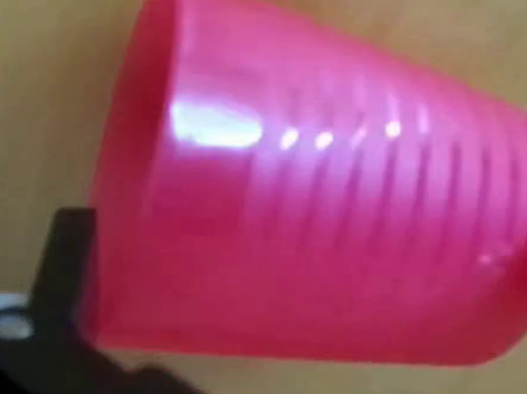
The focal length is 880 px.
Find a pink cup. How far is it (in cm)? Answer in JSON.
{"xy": [329, 198], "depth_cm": 15.3}
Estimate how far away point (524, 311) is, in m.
0.17
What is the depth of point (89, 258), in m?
0.14
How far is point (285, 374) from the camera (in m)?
0.25
